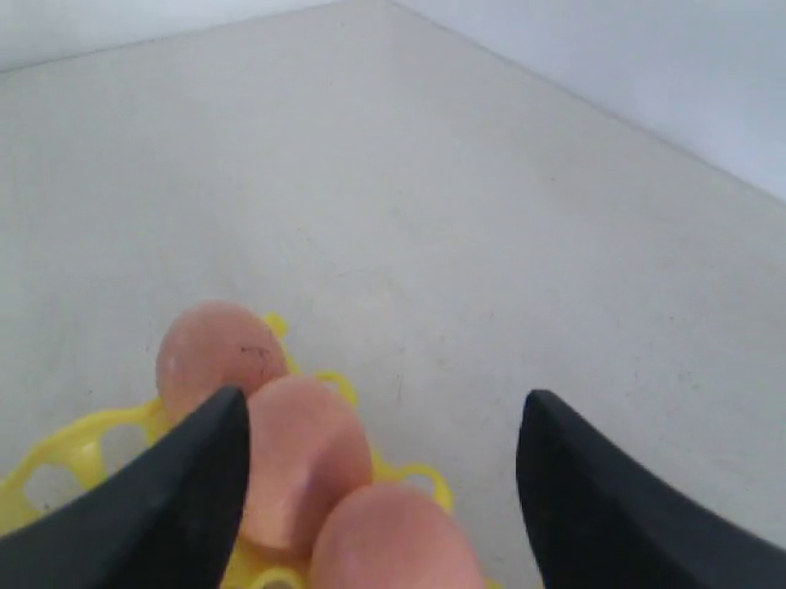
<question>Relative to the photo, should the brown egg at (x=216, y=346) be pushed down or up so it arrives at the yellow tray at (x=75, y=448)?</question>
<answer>Down.</answer>
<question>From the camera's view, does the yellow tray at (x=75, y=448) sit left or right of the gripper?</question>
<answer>Left.</answer>
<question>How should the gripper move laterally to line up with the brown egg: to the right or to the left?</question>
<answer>Left.</answer>
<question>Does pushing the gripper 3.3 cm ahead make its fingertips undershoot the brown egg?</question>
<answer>Yes.</answer>
